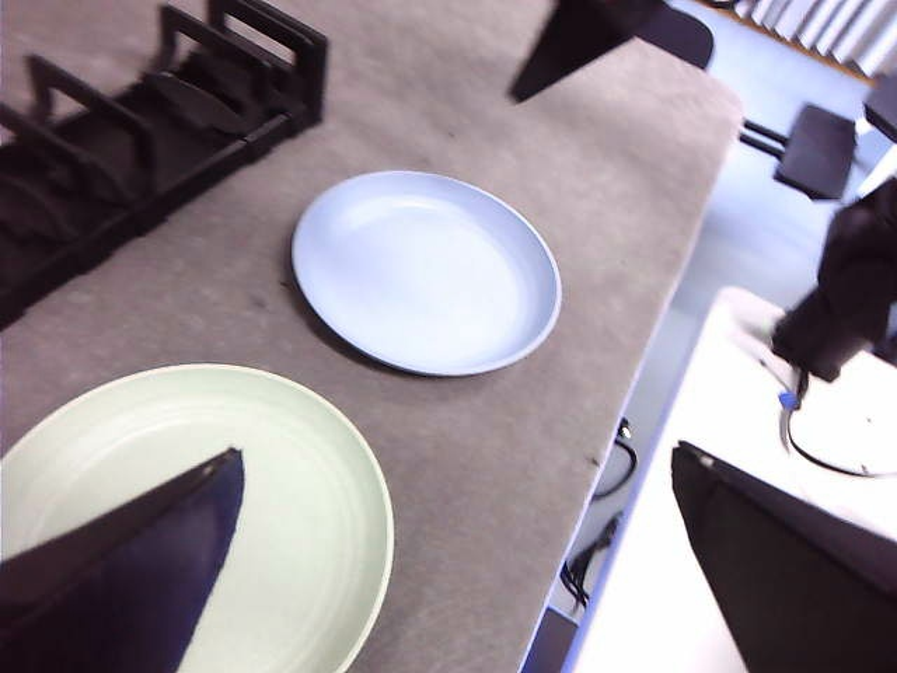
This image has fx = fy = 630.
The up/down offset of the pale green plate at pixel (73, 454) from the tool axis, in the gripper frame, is 10.6 cm down.
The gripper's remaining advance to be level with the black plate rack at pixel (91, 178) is 29.6 cm.
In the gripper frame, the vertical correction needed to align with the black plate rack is 2.5 cm up.
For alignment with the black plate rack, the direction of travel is left.
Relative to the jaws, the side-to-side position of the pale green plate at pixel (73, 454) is 20.5 cm to the left.
